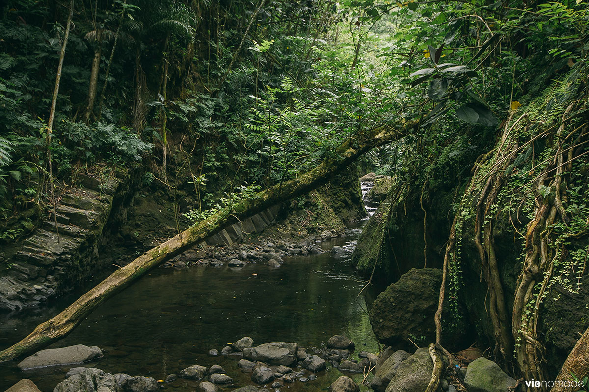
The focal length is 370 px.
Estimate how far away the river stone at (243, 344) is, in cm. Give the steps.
Opposite edges: (232, 348), (253, 340)
True span ≈ 28.1 cm
Apparent span = √((253 - 232)² + (348 - 340)²) = 22 px
Distance = focal length · true span / apparent span = 370 · 28.1 / 22 = 472.6 cm
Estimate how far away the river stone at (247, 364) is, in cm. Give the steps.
Opposite edges: (237, 362), (254, 368)
True span ≈ 20.0 cm
Apparent span = √((254 - 237)² + (368 - 362)²) = 18 px
Distance = focal length · true span / apparent span = 370 · 20.0 / 18 = 411.1 cm
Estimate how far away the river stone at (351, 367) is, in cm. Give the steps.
Opposite edges: (338, 365), (362, 368)
True span ≈ 26.8 cm
Apparent span = √((362 - 338)² + (368 - 365)²) = 24 px
Distance = focal length · true span / apparent span = 370 · 26.8 / 24 = 413.2 cm
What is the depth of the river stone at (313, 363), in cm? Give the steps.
Opposite edges: (301, 363), (325, 363)
True span ≈ 26.3 cm
Apparent span = 325 - 301 = 24 px
Distance = focal length · true span / apparent span = 370 · 26.3 / 24 = 405.5 cm
